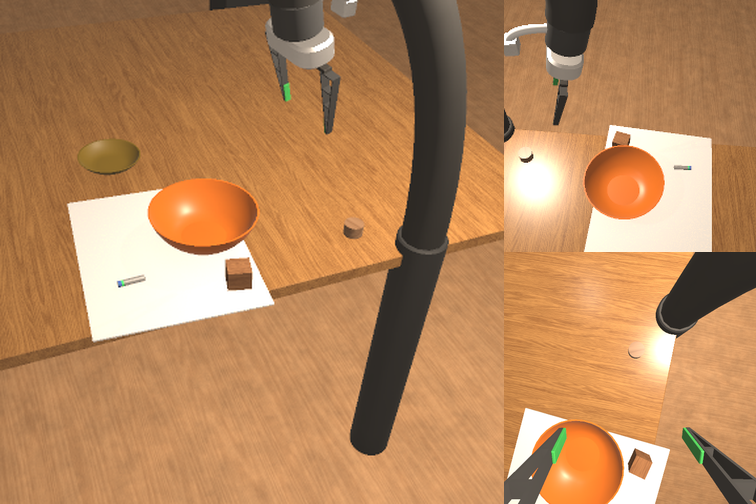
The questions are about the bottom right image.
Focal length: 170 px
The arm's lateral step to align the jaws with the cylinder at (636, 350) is 4.3 cm right.
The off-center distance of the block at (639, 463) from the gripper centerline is 4.8 cm right.
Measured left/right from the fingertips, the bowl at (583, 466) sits 7.5 cm left.
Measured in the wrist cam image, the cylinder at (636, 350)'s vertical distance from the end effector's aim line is 4.8 cm up.
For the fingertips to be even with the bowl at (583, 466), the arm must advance 20.1 cm.
